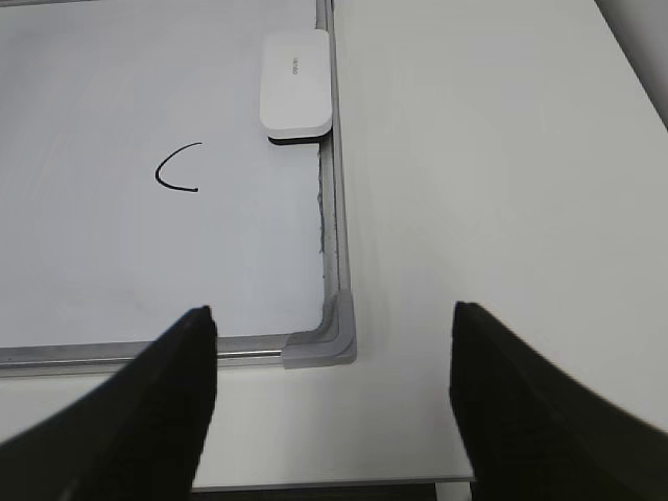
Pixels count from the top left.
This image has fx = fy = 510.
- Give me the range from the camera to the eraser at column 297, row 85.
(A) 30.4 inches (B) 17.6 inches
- B
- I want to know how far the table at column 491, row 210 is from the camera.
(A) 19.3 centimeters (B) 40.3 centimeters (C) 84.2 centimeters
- B
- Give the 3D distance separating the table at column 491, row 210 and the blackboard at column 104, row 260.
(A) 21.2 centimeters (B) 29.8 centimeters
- B
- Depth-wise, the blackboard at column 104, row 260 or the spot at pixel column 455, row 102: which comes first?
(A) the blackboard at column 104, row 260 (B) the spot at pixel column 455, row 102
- A
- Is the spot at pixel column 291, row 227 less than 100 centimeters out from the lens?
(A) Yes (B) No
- A
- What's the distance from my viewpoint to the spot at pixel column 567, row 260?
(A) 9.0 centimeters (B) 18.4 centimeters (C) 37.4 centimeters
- C
